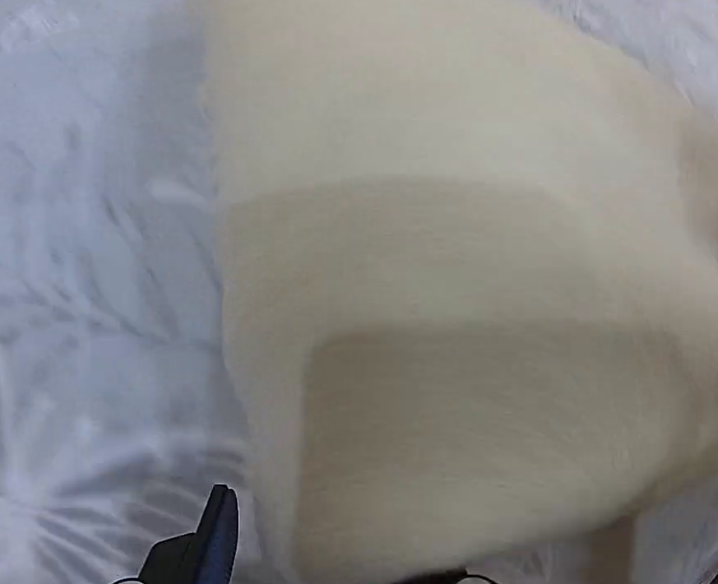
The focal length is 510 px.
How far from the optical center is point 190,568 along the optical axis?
0.074 m

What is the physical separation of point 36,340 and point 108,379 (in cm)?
3.2

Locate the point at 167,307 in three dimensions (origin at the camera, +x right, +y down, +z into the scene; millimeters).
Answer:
(-66, 4, 167)

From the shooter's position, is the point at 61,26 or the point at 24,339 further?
the point at 61,26

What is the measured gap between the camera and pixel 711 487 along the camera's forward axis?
17.9 cm

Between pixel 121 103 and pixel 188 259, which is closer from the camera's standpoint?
pixel 188 259

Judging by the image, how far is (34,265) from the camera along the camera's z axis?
16.4cm

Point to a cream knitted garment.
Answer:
[450, 293]

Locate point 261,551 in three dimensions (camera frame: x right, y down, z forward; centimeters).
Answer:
(-2.8, 7.7, 13.5)

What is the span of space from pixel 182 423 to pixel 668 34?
61.7 centimetres

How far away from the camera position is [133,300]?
0.543ft

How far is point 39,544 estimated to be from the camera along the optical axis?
11.8 cm

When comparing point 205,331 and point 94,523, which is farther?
point 205,331

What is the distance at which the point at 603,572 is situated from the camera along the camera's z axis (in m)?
0.155

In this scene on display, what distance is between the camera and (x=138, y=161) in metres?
0.196

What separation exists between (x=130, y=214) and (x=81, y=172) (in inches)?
1.40

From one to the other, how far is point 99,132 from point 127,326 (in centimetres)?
10.3

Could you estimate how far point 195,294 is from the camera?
0.172 metres
